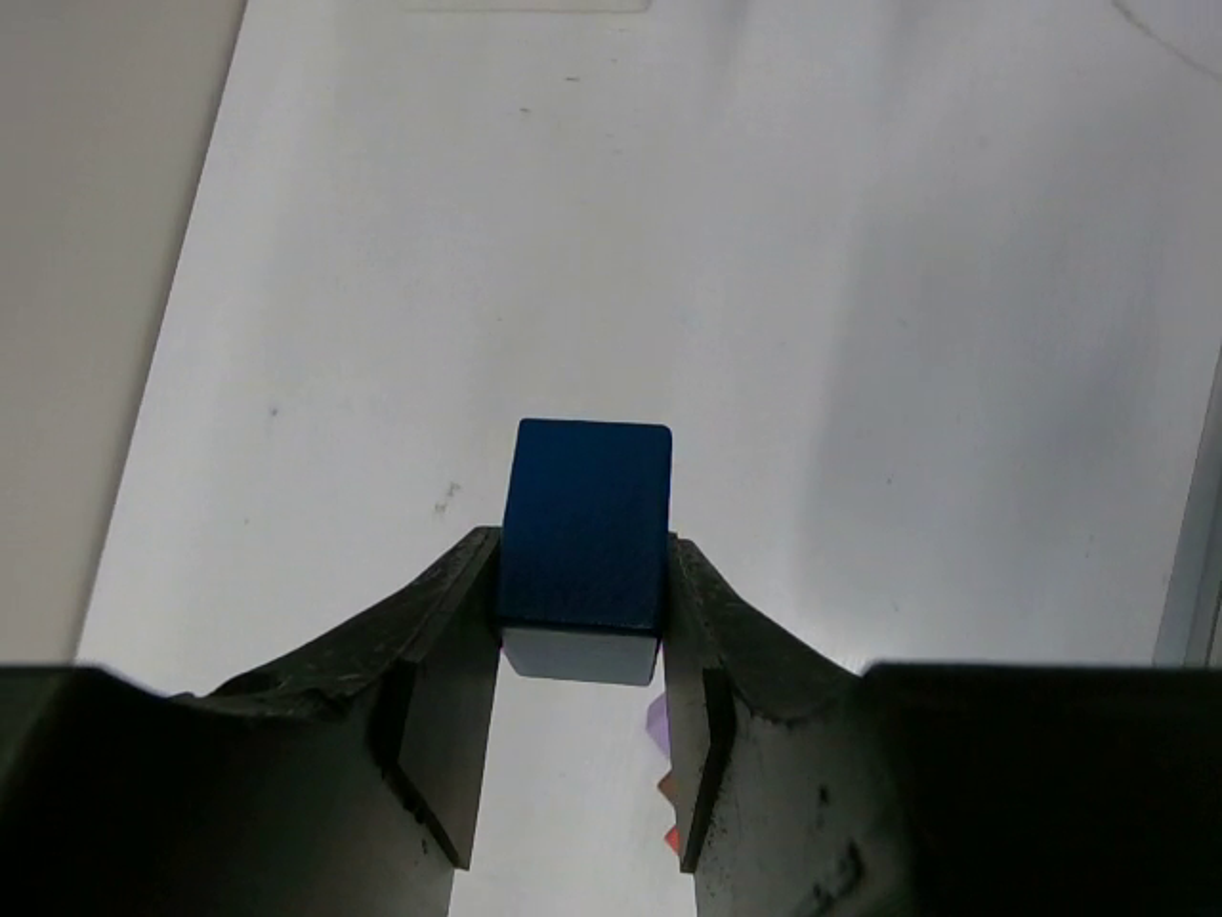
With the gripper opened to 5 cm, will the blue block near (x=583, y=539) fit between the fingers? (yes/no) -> yes
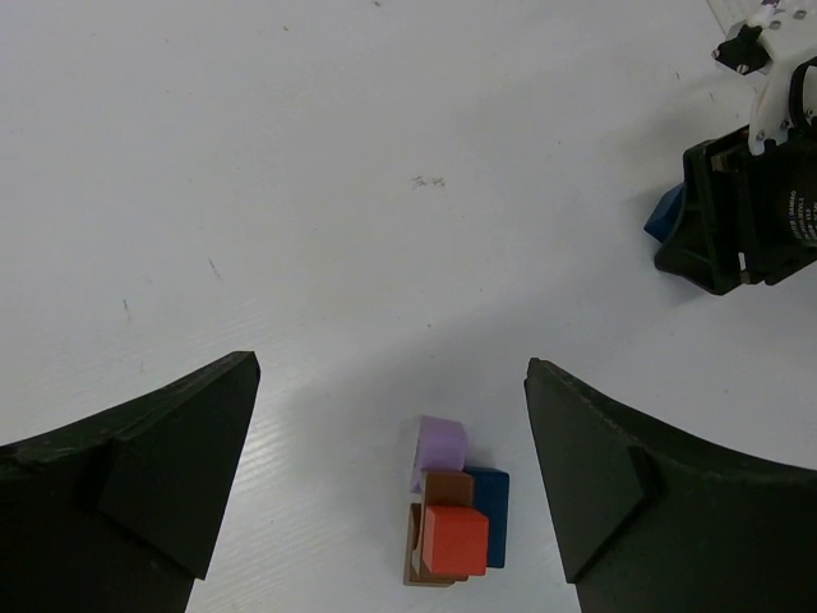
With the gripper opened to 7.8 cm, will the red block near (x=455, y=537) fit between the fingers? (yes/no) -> yes
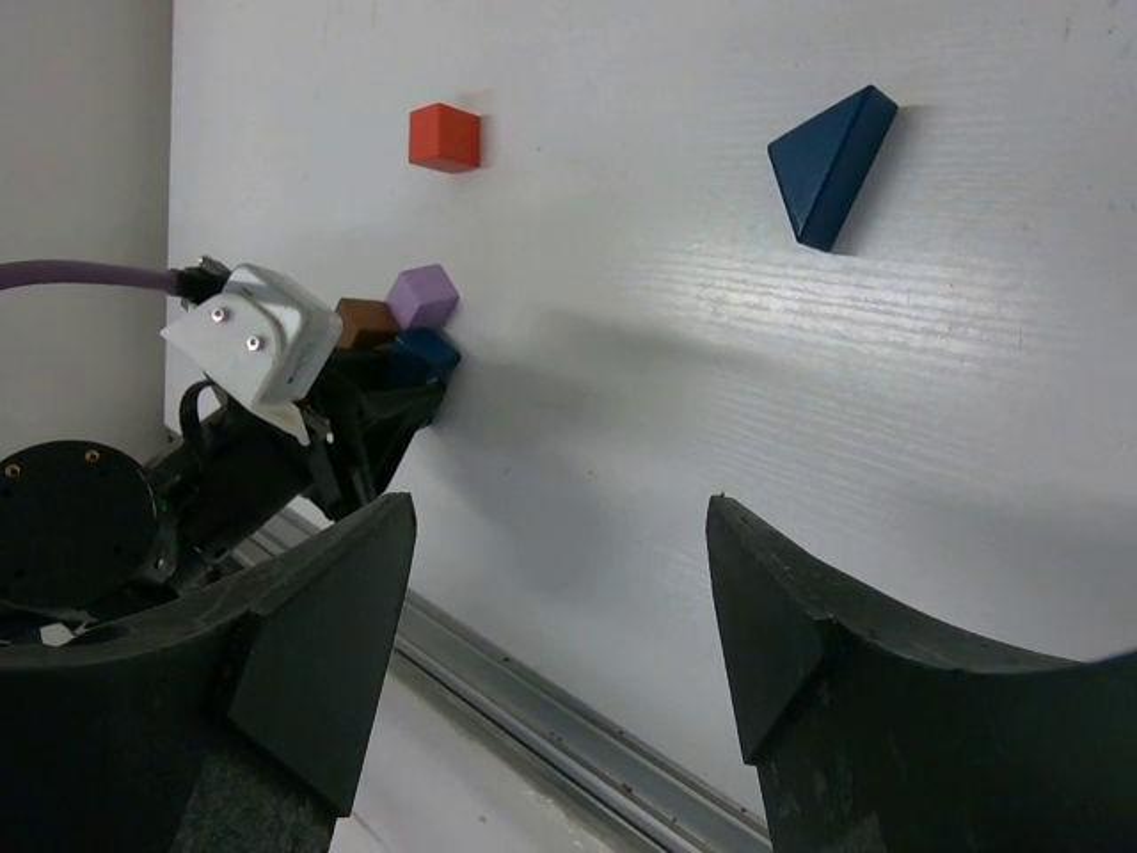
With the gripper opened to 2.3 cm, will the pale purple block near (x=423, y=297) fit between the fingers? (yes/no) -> no
